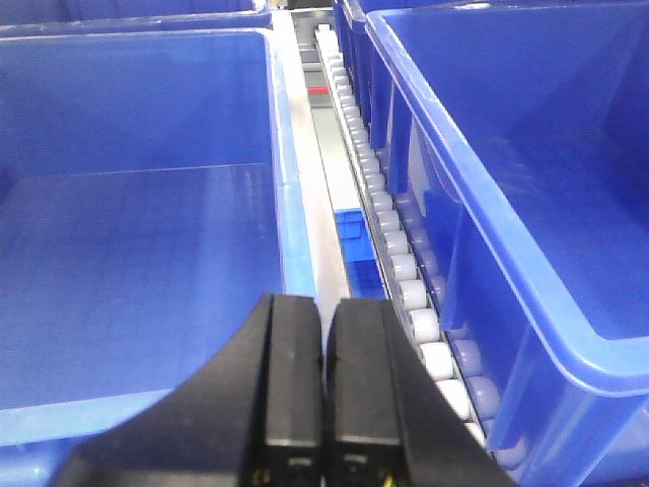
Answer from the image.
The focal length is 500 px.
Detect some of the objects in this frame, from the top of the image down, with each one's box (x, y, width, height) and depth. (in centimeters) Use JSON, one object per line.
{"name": "blue plastic bin", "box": [333, 0, 115, 124], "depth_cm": 59.1}
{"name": "blue plastic bin", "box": [368, 2, 281, 485], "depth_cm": 62.4}
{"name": "white roller track", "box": [316, 26, 169, 419], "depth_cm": 41.7}
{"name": "blue plastic bin", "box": [0, 29, 314, 458], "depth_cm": 56.3}

